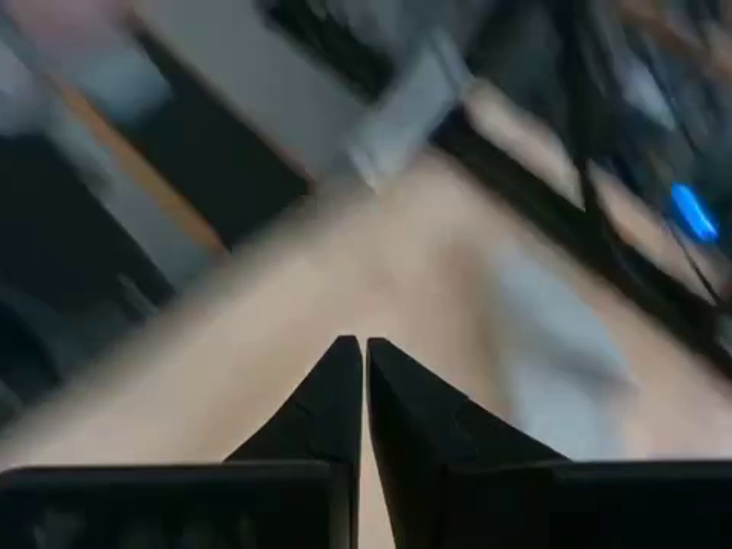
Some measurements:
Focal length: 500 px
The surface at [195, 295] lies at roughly 35.2 centimetres from the camera.
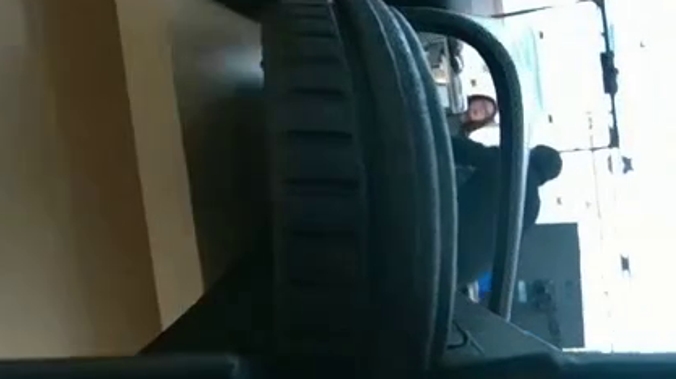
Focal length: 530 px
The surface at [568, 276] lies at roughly 284.4 centimetres from the camera.
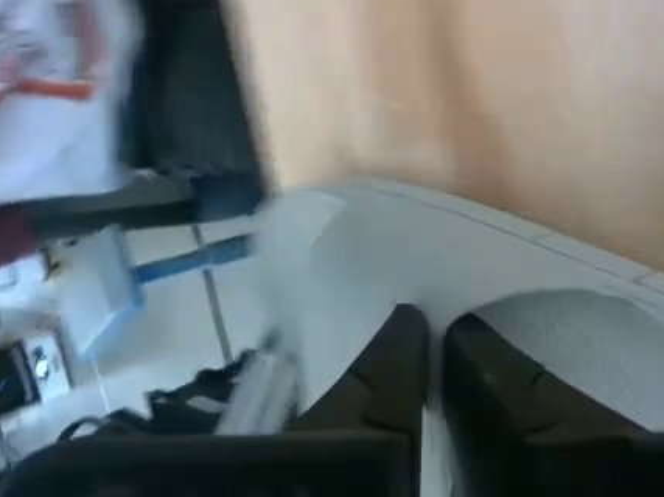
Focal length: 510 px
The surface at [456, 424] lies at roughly 8.9 centimetres from the camera.
